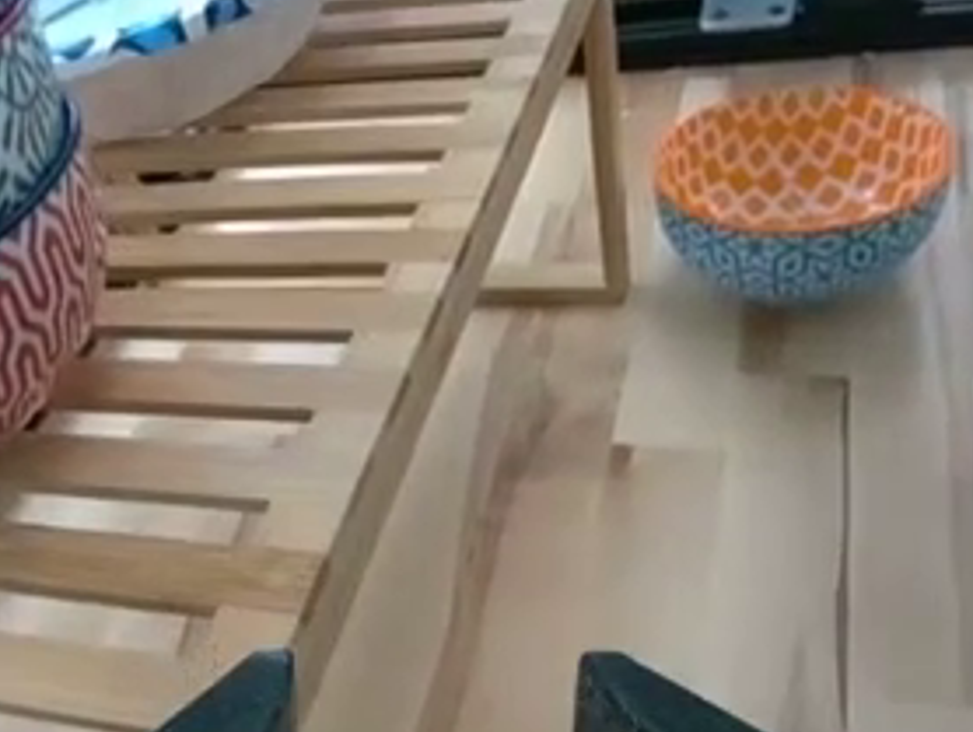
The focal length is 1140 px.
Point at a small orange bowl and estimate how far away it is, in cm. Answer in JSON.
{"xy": [806, 183], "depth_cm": 51.6}
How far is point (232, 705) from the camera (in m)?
0.091
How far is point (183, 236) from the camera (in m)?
0.307
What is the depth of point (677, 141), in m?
0.516
